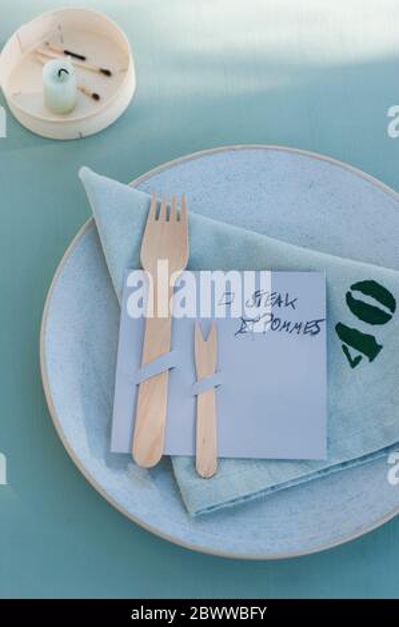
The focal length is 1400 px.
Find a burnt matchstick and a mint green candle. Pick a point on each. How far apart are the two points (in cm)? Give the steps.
Burnt matchstick: pixel (75, 62), depth ≈ 83.7 cm
Mint green candle: pixel (59, 86), depth ≈ 80.6 cm
Difference in the image plane ≈ 2.0 cm
Depth difference = 83.7 - 80.6 = 3.1 cm
Straight-line distance = sqrt(difference in the image plane^2 + depth difference^2) = sqrt(2.0^2 + 3.1^2) = 3.7 cm
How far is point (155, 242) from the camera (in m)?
0.775
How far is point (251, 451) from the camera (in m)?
0.748
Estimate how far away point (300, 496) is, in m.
0.745
